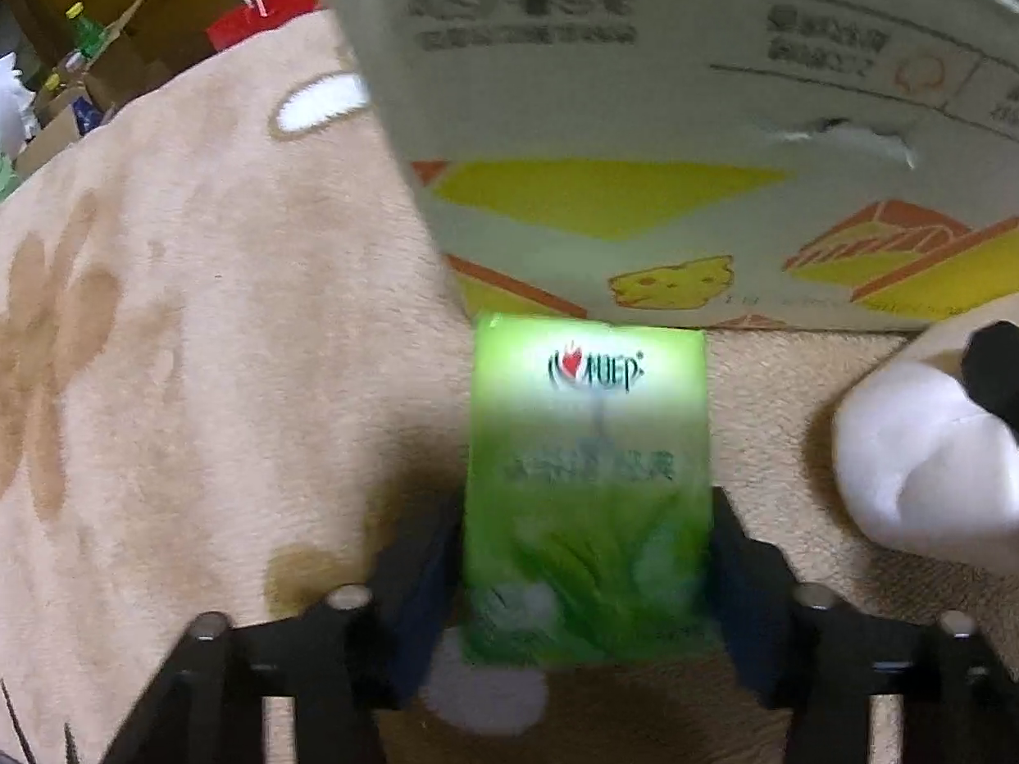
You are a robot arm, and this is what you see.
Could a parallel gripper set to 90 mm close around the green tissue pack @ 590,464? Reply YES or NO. YES.
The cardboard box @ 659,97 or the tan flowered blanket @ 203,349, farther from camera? tan flowered blanket
